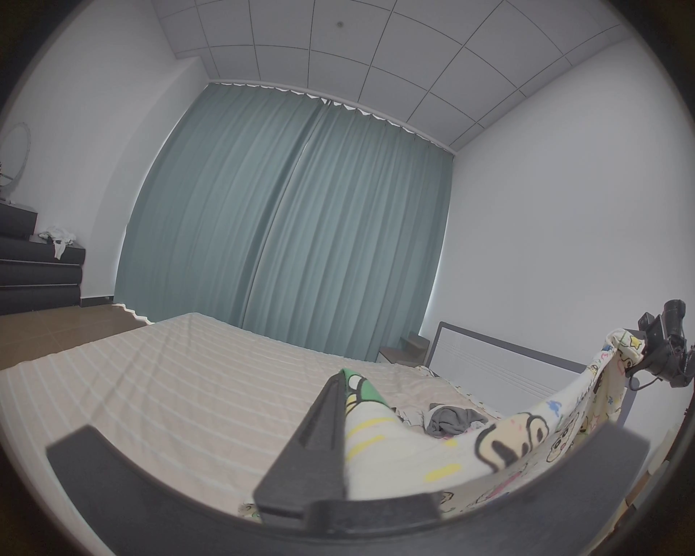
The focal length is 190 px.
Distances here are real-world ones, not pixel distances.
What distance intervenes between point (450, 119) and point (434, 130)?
26.0 cm

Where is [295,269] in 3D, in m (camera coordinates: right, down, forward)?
(-0.436, -0.068, 1.584)

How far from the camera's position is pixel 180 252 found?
54.17 inches

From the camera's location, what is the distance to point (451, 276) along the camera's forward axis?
1.61m

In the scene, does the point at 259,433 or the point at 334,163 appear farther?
the point at 334,163

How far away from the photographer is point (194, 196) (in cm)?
139.2

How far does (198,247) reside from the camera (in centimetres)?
141.2

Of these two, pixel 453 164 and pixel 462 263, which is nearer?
pixel 462 263

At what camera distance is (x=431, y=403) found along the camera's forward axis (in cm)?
74.1

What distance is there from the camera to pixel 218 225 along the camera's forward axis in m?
1.45

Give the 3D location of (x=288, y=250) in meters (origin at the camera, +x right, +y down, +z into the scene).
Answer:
(-0.503, -0.234, 1.573)

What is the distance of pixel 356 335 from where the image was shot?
1.69 meters

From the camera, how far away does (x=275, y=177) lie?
1537 millimetres

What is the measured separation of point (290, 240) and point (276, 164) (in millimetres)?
759

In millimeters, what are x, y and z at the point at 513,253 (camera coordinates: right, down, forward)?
(1133, -159, 1002)

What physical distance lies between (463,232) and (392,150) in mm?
1154

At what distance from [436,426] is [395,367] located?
73.6cm

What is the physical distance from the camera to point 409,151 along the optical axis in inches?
71.68

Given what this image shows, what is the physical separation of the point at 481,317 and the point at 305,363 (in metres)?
1.24

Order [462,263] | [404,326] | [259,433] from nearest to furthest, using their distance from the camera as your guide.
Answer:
1. [259,433]
2. [462,263]
3. [404,326]

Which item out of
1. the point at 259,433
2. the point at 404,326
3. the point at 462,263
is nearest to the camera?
the point at 259,433

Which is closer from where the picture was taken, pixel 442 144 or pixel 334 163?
pixel 334 163

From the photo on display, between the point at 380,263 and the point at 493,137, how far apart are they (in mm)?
1766
